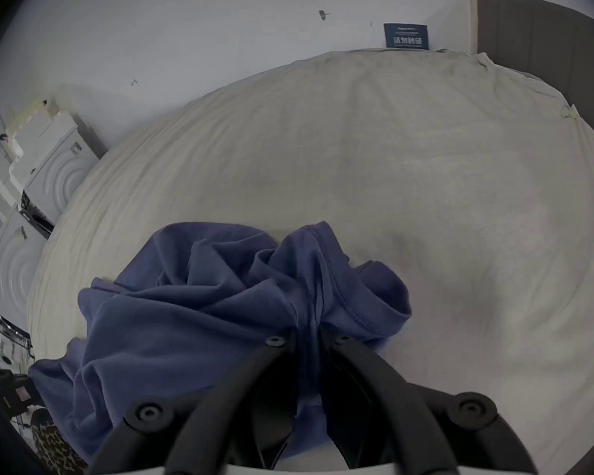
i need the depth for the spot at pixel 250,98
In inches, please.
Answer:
15.2 inches
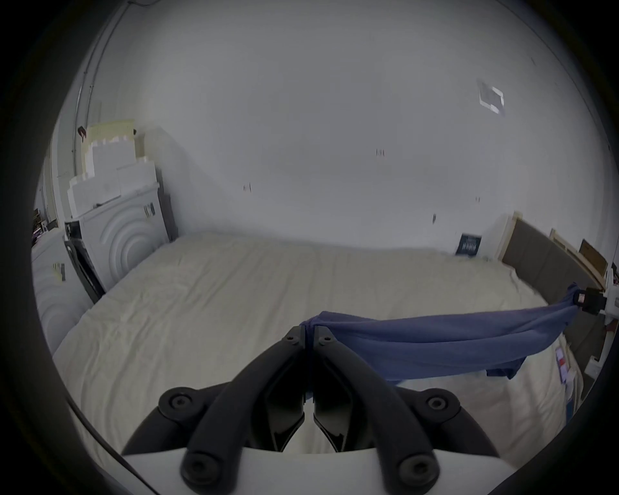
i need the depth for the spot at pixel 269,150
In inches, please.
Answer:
30.8 inches
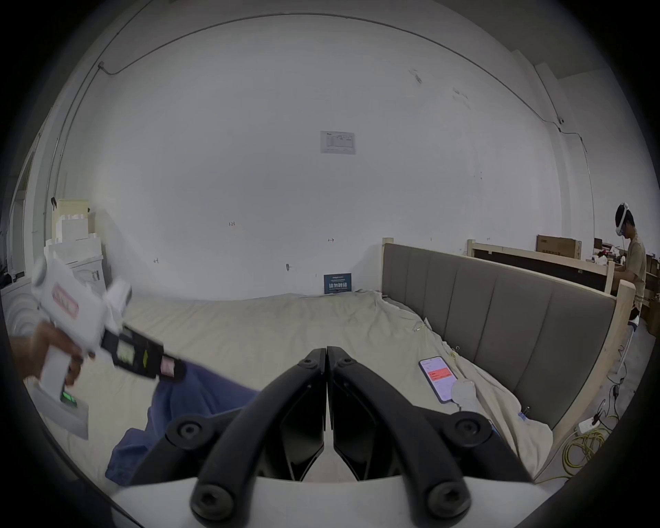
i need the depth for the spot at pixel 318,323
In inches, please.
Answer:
31.1 inches
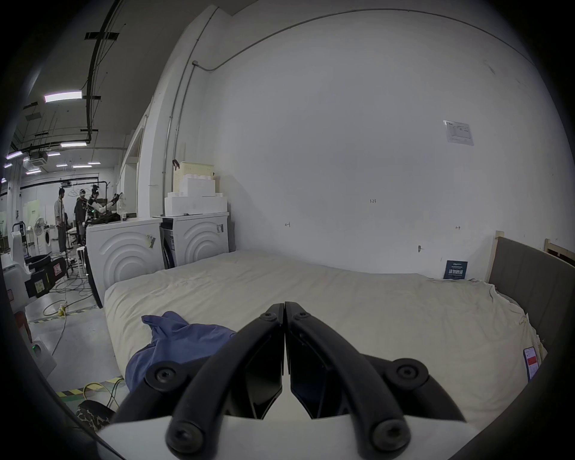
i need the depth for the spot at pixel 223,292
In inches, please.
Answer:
29.0 inches
